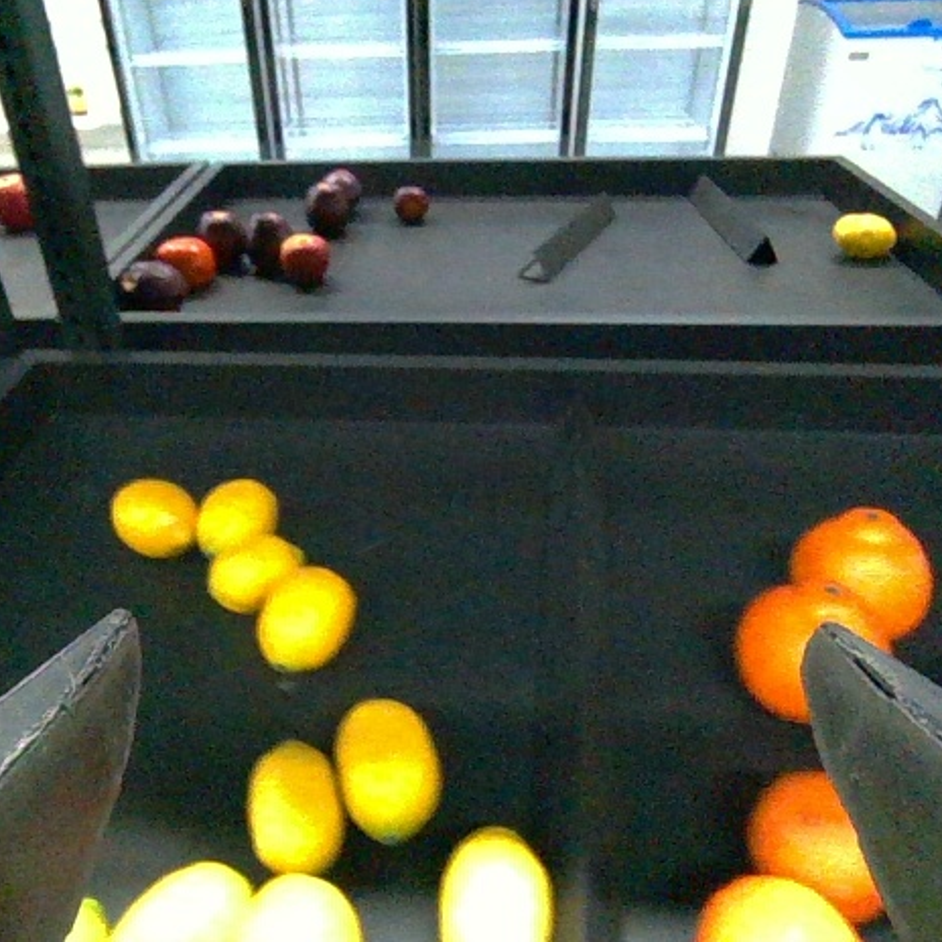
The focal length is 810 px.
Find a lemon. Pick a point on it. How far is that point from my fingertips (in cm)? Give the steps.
Where the fingertips would meet: at (468, 645), depth ≈ 10.0 cm
Lemon: at (388, 760), depth ≈ 49.1 cm
Ahead = object depth − fingertip depth = 49.1 − 10.0 = 39.1 cm
Right of the fingertips ≈ -1.8 cm
Down from the fingertips ≈ 15.8 cm
Total distance = √(ahead² + right² + down²) = √(39.1² + (-1.8)² + 15.8²) = 42.2 cm
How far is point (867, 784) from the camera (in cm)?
8.8
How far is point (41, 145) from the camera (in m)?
0.824
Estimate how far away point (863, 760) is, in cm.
8.9
